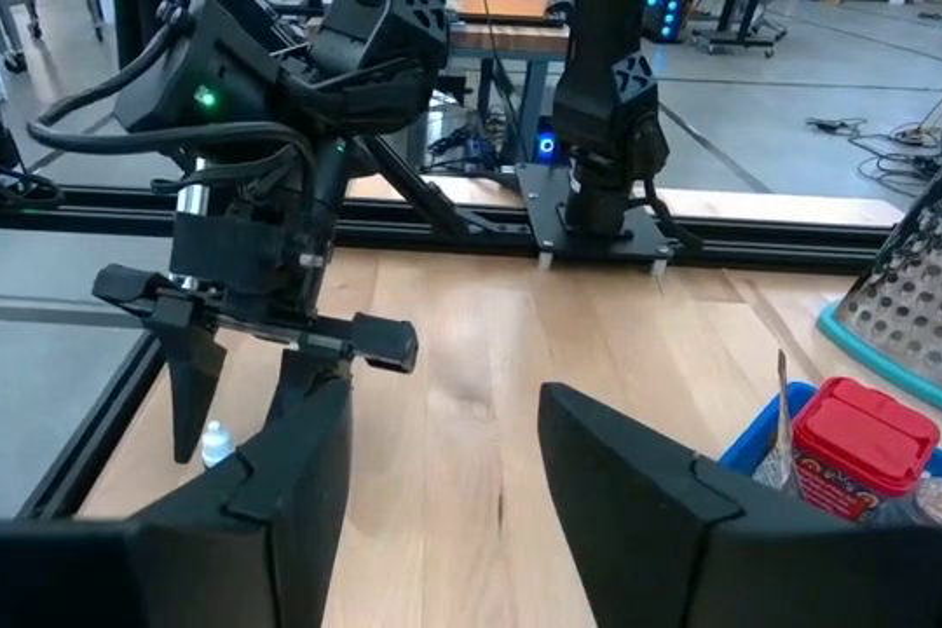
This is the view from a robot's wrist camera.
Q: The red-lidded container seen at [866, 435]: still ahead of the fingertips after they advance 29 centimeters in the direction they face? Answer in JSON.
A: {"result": false}
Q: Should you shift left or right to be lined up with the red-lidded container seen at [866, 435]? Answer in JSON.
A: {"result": "right"}
